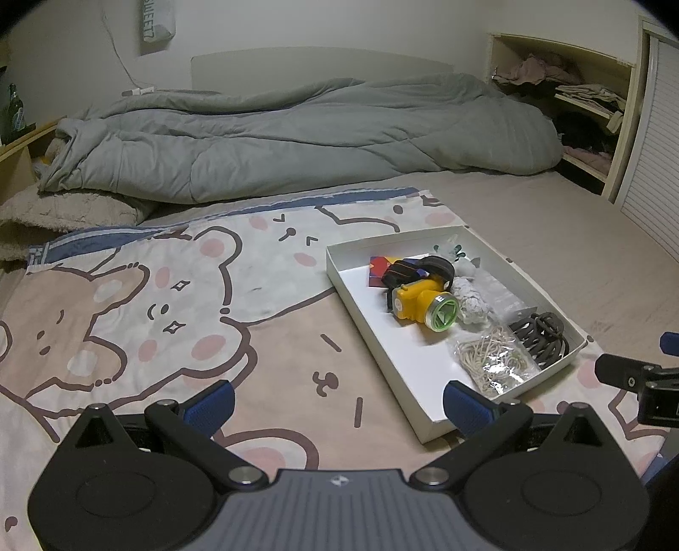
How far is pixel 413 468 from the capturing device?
0.931 feet

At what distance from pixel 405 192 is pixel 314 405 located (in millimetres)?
596

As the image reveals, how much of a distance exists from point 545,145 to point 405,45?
2.445 ft

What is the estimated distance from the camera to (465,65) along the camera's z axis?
1.13m

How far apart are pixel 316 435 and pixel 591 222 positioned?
1.02 metres

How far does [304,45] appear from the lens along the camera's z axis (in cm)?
92.1

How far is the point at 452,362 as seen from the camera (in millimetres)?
379

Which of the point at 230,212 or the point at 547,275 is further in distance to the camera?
the point at 230,212

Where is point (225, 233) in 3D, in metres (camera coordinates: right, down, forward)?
(-0.213, -0.142, 0.556)

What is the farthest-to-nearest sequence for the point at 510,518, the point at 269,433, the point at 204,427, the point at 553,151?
the point at 553,151 → the point at 269,433 → the point at 204,427 → the point at 510,518

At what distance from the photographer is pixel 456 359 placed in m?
0.38

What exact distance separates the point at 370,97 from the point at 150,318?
3.319ft

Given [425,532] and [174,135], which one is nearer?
[425,532]

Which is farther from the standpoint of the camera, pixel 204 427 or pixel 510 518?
pixel 204 427

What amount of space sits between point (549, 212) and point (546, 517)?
984 millimetres

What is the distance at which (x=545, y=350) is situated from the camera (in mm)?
353

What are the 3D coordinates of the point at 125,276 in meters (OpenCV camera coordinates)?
(-0.394, -0.060, 0.486)

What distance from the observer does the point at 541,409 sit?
0.32 m

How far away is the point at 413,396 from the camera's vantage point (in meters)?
0.30

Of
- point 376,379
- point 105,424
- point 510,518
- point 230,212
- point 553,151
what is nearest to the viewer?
point 510,518

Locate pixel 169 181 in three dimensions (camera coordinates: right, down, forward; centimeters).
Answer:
(-40.3, -30.5, 63.2)

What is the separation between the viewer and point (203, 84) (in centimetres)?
90.2

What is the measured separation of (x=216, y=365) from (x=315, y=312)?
0.15 metres
